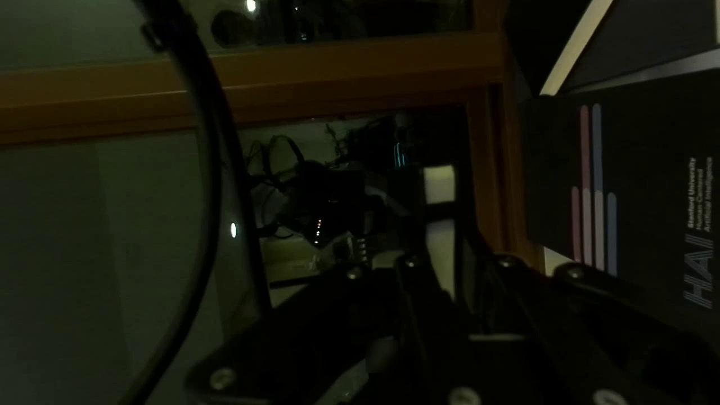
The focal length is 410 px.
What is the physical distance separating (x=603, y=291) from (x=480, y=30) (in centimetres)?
34.3

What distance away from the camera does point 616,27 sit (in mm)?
259

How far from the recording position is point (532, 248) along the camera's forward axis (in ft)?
1.360

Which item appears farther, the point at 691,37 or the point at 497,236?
the point at 497,236

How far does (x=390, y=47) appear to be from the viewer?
354 millimetres

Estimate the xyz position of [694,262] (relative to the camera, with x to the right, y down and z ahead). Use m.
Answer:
(0.178, 0.032, 0.221)

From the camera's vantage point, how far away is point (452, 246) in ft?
0.530

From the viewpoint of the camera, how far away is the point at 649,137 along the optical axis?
0.240m

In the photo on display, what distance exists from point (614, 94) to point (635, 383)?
24.4 cm

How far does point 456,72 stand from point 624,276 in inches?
8.31

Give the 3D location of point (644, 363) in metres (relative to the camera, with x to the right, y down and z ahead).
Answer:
(0.069, 0.039, 0.102)

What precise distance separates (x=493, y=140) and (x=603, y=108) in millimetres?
168

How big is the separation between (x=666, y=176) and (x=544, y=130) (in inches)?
5.18

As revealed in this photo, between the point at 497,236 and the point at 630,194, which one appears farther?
the point at 497,236

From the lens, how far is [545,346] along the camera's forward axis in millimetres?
85

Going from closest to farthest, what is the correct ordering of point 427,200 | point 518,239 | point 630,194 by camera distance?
point 427,200
point 630,194
point 518,239

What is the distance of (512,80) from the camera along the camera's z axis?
39.5 cm

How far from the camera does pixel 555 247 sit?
14.23 inches

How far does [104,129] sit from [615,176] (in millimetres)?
445

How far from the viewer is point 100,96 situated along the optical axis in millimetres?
325

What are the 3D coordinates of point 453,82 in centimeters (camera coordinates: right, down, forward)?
(9.1, -12.1, 41.3)

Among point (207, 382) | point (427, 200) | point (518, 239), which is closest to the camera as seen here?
point (207, 382)

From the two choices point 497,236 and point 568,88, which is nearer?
point 568,88
